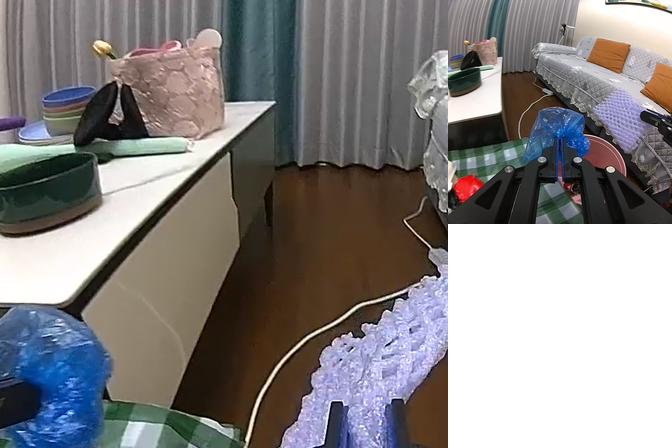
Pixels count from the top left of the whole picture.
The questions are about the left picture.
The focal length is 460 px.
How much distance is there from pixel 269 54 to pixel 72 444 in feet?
6.520

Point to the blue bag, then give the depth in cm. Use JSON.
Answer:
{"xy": [47, 377], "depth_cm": 18.4}

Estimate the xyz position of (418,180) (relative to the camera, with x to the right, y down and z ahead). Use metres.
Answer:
(0.855, -0.217, 1.909)

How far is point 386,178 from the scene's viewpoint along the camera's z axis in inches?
76.46

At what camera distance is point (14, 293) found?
1.196ft

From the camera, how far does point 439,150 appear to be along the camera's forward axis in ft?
4.217

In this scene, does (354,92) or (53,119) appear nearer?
(53,119)

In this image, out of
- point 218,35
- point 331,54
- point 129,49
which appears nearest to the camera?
point 218,35

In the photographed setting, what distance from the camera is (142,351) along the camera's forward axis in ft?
1.555

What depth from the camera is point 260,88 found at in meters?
2.023

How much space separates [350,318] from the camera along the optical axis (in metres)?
0.972

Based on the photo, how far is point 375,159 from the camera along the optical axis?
208.0 cm

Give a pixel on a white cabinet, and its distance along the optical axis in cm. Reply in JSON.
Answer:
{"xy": [128, 250], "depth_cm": 44.8}

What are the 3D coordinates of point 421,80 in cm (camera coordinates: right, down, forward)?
(68.6, -55.6, 151.9)

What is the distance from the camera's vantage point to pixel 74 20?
6.969ft

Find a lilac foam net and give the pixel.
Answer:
[395,340]

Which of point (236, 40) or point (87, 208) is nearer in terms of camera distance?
point (87, 208)

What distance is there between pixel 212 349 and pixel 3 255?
0.567 m

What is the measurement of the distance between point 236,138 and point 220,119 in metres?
0.064

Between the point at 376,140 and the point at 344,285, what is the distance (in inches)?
45.54
